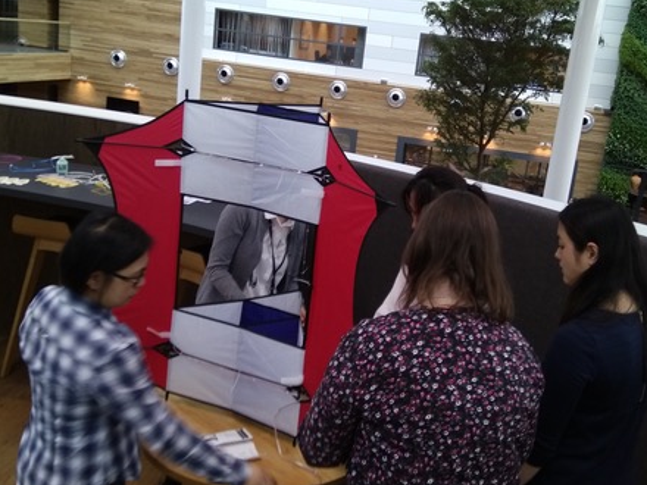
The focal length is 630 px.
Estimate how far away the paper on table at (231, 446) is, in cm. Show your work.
Edge pixels: (205, 439), (253, 439)
Physical span ≈ 12.7 cm
Apparent span = 253 - 205 = 48 px
Depth = focal length · physical span / apparent span = 630 · 12.7 / 48 = 166.7 cm
